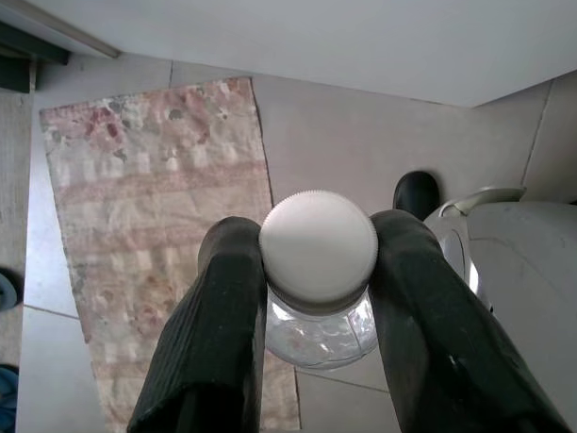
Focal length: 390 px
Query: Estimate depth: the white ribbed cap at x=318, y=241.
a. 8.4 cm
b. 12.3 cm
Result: a. 8.4 cm
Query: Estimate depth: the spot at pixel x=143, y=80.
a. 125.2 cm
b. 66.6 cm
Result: b. 66.6 cm
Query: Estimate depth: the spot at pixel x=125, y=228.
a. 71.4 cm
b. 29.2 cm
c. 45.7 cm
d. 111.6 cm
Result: a. 71.4 cm
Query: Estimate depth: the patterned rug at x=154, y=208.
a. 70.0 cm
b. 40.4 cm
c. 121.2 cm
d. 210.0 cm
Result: a. 70.0 cm
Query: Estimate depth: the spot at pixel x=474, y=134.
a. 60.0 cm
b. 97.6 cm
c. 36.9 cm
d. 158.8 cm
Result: a. 60.0 cm
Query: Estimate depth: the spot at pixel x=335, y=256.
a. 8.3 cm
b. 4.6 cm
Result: a. 8.3 cm
